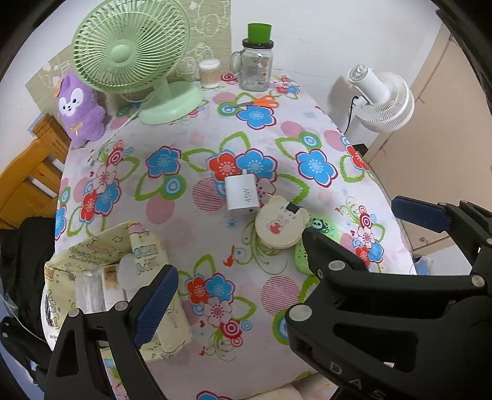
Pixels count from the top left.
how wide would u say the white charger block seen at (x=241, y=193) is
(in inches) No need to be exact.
Just about 2 in.
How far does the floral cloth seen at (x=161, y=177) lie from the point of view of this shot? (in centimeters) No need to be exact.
Roughly 31 cm.
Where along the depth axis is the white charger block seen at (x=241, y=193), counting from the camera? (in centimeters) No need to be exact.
Depth: 27 cm.
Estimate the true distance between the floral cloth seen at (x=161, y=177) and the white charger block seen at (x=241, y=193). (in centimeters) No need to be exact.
My estimate is 16 cm.
